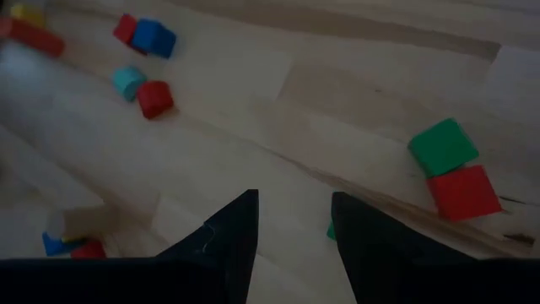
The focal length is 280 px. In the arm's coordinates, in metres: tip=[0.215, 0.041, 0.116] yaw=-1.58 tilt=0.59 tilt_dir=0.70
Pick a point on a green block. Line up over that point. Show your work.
Green block: pixel (441, 147)
Going straight down, the gripper lands at: (348, 187)
Error right in the picture ≈ 0.066 m
Error up in the picture ≈ 0.029 m
Picture right, in the arm's axes = (cos(yaw), sin(yaw)) = (cos(-1.58), sin(-1.58)) = (-0.009, -1.000)
Picture up, in the arm's axes = (-sin(yaw), cos(yaw)) = (1.000, -0.009)
Move = error right × picture right + error up × picture up = 0.066 × (-0.009, -1.000) + 0.029 × (1.000, -0.009) = (0.028, -0.066) m
Target = tip + move = (0.215, 0.041) + (0.028, -0.066) = (0.243, -0.025) m
Distance to move = √(0.028² + (-0.066)²) = 0.072 m
Already lined up (within 0.02 m)? 0.072 ≥ 0.02, so no
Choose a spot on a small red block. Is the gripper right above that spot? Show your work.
Small red block: pixel (90, 252)
Going straight down, the gripper lands at: (348, 187)
Error right in the picture ≈ -0.288 m
Error up in the picture ≈ -0.082 m
Picture right, in the arm's axes = (cos(yaw), sin(yaw)) = (cos(-1.58), sin(-1.58)) = (-0.009, -1.000)
Picture up, in the arm's axes = (-sin(yaw), cos(yaw)) = (1.000, -0.009)
Move = error right × picture right + error up × picture up = -0.288 × (-0.009, -1.000) + (-0.082) × (1.000, -0.009) = (-0.079, 0.289) m
Target = tip + move = (0.215, 0.041) + (-0.079, 0.289) = (0.136, 0.330) m
Distance to move = √((-0.079)² + 0.289²) = 0.300 m
Lined up (within 0.02 m)? 0.300 ≥ 0.02, so no
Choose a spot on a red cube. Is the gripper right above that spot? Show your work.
Red cube: pixel (124, 30)
Going straight down, the gripper lands at: (348, 187)
Error right in the picture ≈ -0.243 m
Error up in the picture ≈ 0.173 m
Picture right, in the arm's axes = (cos(yaw), sin(yaw)) = (cos(-1.58), sin(-1.58)) = (-0.009, -1.000)
Picture up, in the arm's axes = (-sin(yaw), cos(yaw)) = (1.000, -0.009)
Move = error right × picture right + error up × picture up = -0.243 × (-0.009, -1.000) + 0.173 × (1.000, -0.009) = (0.175, 0.241) m
Target = tip + move = (0.215, 0.041) + (0.175, 0.241) = (0.390, 0.282) m
Distance to move = √(0.175² + 0.241²) = 0.298 m
Lined up (within 0.02 m)? 0.298 ≥ 0.02, so no
